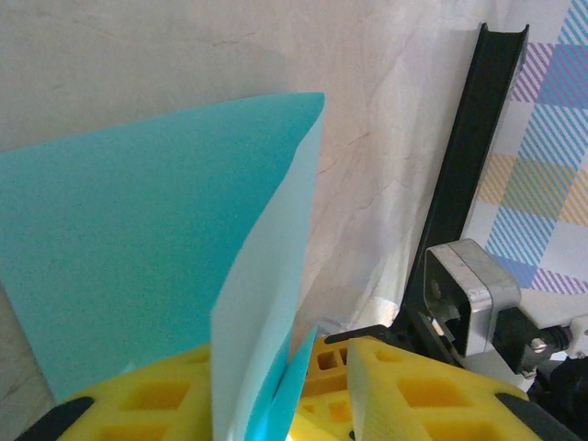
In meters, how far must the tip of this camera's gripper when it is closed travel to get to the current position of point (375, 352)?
0.02

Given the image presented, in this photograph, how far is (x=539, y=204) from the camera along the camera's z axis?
23.44 inches

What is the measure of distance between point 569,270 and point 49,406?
2.404 ft

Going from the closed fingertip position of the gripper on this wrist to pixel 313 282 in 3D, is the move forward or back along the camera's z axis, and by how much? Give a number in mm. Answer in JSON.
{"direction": "forward", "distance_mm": 96}

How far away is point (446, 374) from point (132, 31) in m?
0.09

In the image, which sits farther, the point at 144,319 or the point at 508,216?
the point at 508,216

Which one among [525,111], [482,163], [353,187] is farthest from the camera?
[525,111]

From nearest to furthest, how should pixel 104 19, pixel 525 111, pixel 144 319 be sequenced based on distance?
pixel 104 19 → pixel 144 319 → pixel 525 111

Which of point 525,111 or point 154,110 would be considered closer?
point 154,110

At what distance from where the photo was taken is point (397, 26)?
18.2 centimetres

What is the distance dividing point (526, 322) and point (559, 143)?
55.6 centimetres

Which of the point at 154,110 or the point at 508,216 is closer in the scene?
the point at 154,110

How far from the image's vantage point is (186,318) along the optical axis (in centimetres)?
10.7

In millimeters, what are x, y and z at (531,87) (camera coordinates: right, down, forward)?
(387, -214, 569)

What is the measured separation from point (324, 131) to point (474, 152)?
0.33 m

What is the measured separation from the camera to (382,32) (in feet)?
0.55

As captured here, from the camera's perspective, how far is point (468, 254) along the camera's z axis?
0.565 feet

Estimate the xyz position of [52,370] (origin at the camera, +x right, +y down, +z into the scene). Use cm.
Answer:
(-5.0, 3.2, 7.5)

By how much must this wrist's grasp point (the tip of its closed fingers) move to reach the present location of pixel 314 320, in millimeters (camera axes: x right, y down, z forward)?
(14, 21, 115)

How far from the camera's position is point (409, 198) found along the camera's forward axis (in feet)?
1.07

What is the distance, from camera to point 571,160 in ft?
1.84

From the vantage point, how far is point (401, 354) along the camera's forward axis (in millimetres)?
79

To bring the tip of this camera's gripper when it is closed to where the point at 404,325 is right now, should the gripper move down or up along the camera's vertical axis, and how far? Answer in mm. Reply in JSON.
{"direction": "down", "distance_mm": 26}

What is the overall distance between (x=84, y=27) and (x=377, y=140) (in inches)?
6.63

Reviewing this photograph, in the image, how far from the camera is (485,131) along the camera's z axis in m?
0.40

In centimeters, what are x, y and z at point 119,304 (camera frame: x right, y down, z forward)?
(-4.1, 2.0, 8.7)

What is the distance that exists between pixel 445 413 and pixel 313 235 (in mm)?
116
